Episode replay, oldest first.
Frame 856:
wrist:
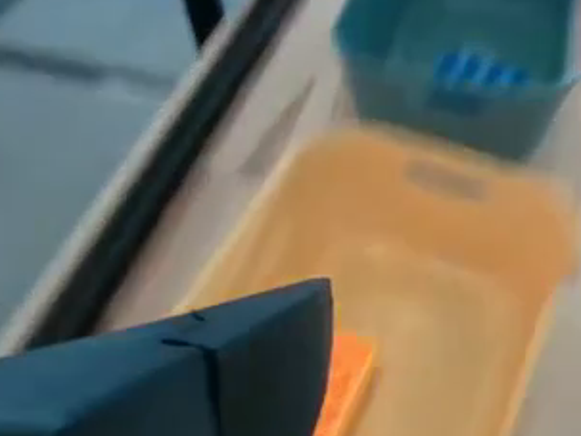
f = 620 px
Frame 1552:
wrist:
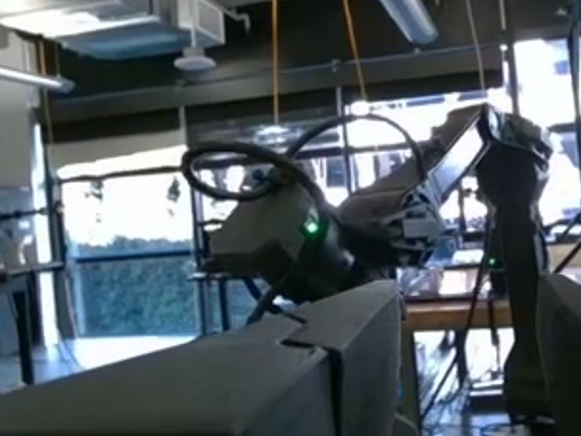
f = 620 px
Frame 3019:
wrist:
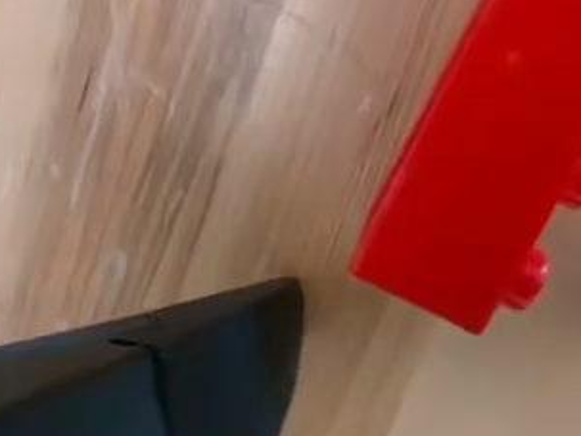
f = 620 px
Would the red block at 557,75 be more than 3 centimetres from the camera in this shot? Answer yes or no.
yes
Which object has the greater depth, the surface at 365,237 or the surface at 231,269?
the surface at 231,269
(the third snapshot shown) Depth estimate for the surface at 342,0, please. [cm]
~9.9 centimetres
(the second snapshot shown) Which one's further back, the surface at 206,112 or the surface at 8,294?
the surface at 206,112
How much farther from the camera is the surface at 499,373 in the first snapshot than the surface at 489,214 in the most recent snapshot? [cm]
22.1 centimetres
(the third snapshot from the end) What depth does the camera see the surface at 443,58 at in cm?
~43.6 centimetres
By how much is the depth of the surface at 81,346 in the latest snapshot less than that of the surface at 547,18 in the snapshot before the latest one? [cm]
397.6 centimetres
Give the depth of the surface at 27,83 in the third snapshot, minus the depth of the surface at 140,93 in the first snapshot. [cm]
-149.2 centimetres
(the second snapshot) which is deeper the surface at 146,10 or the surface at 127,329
the surface at 127,329
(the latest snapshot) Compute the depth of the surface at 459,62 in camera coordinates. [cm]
~7.8 centimetres
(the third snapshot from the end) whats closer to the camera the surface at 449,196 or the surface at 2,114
the surface at 449,196
